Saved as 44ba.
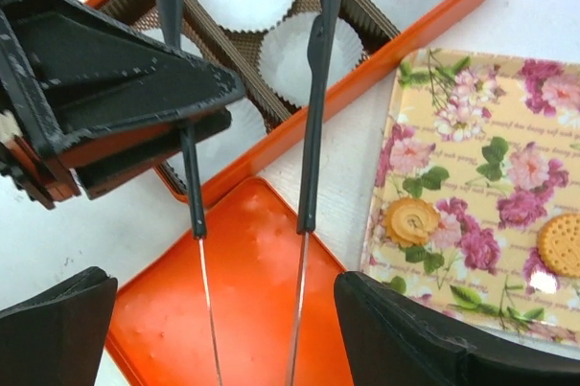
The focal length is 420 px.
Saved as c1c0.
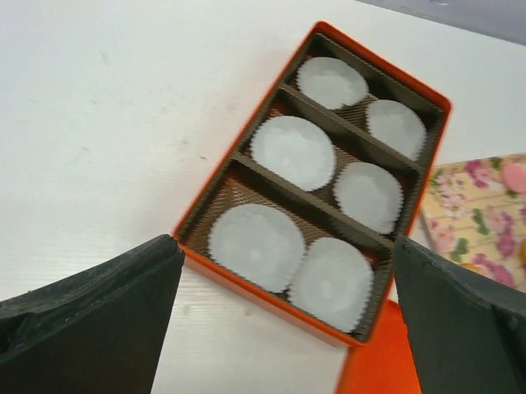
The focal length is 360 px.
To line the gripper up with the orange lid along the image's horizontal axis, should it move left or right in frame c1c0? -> right
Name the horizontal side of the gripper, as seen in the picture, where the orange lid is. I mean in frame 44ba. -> left
